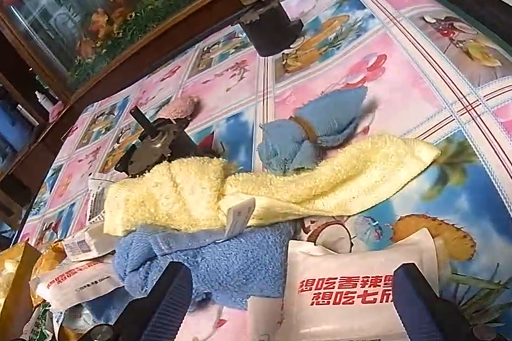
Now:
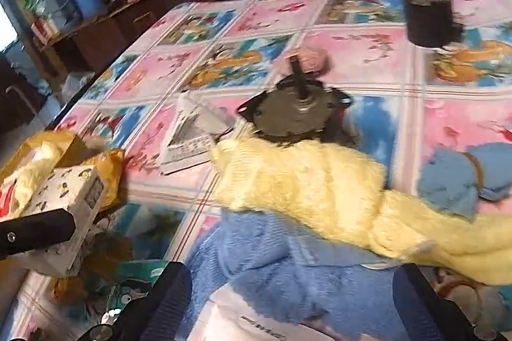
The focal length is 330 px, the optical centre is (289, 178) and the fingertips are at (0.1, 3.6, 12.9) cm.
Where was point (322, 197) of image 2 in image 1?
[173, 201]
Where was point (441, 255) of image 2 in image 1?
[287, 206]
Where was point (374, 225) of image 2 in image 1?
[221, 206]
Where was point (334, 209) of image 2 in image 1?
[186, 206]
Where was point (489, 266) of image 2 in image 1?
[343, 198]
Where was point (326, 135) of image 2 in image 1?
[176, 155]
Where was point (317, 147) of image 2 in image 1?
[164, 166]
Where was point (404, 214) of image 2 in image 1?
[246, 188]
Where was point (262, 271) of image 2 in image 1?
[139, 271]
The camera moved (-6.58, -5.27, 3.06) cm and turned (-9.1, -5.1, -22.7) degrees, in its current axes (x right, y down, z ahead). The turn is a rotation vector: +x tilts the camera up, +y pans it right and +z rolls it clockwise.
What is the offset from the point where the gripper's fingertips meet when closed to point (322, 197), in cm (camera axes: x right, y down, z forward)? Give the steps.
Match in image 1: (173, 201)
Lens distortion: small
Without the rotation = (173, 201) rotated by (9.1, 5.1, 22.7) degrees = (214, 110)
Parallax in x = 214 − 322 = -108 px
Pixels from centre = 214 − 289 = -75 px
Depth = (focal length × move right − pixels from centre × move ahead) ÷ parallax = (330 × (-6.58) − (-75) × 3.06) ÷ (-108) = (-2171.4 − (-229.5)) ÷ (-108) = -1941.9 ÷ (-108) = 18.0 cm
Right of the camera = (x − centre x) × depth ÷ focal length = (322 − 289) × 18.0 ÷ 330 = 1.8 cm
Down from the camera = (y − centre y) × depth ÷ focal length = (197 − 178) × 18.0 ÷ 330 = 1.0 cm
From the fingertips = (right, down, depth) − fingertips = (1.8, 1.0, 18.0) − (0.1, 3.6, 12.9) = (1.7, -2.6, 5.1) cm
Between the fingers? no
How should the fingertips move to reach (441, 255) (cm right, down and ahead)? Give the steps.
Match in image 1: (287, 206)
Lens distortion: too large to triangulate
Depth by eye ≈ 15.5 cm
Right of the camera ≈ 7.9 cm
Down from the camera ≈ 4.0 cm
From the fingertips = (right, down, depth) − fingertips = (7.9, 4.0, 15.5) − (0.1, 3.6, 12.9) = (7.8, 0.4, 2.6) cm
Between the fingers? no
